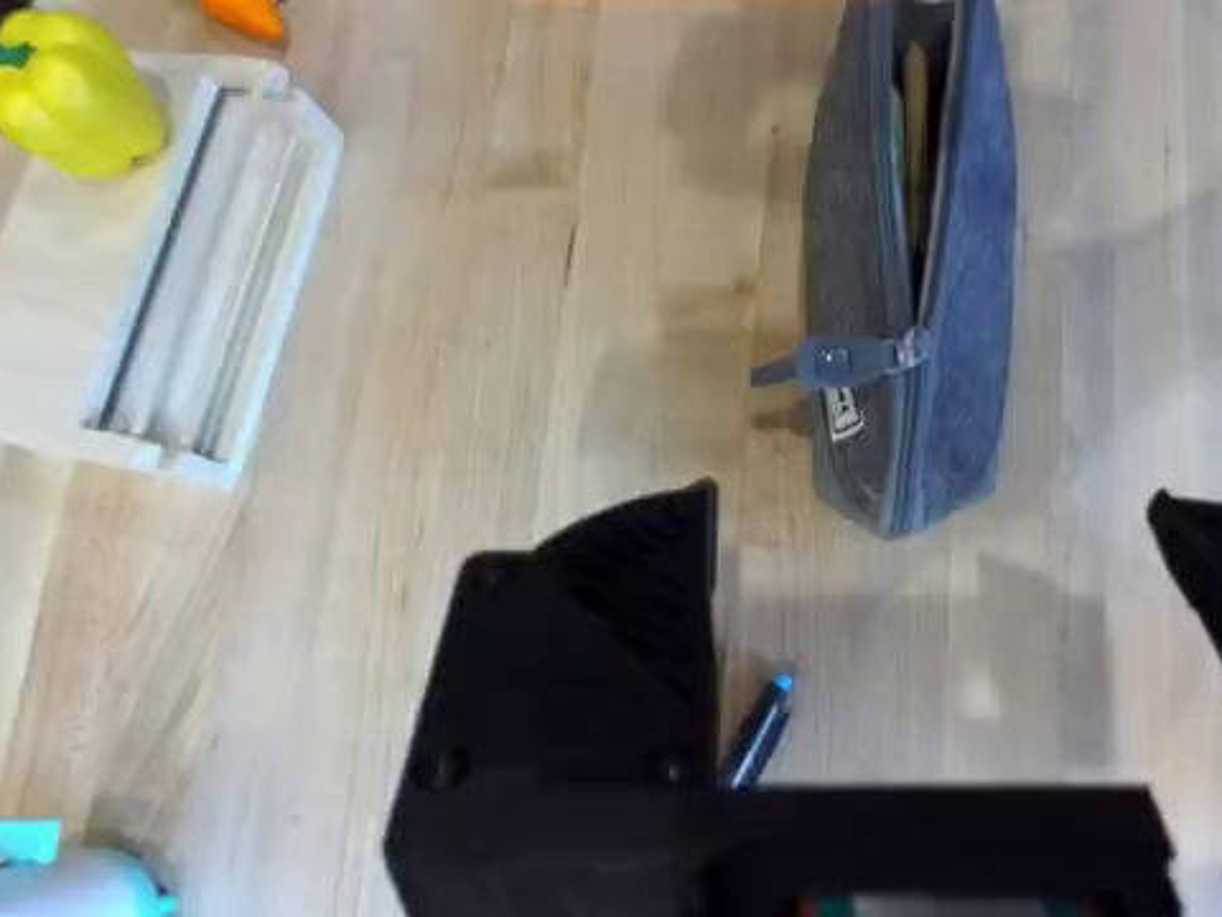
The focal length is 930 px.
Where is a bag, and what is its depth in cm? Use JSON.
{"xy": [897, 360], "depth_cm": 31.5}
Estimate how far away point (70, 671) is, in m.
0.42
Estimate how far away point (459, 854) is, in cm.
9.7
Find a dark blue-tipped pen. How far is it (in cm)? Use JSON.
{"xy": [757, 739], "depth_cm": 37.9}
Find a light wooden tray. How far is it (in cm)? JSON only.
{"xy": [110, 360], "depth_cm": 39.9}
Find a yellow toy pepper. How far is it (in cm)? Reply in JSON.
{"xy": [54, 80], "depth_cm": 36.1}
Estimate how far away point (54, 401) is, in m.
0.39
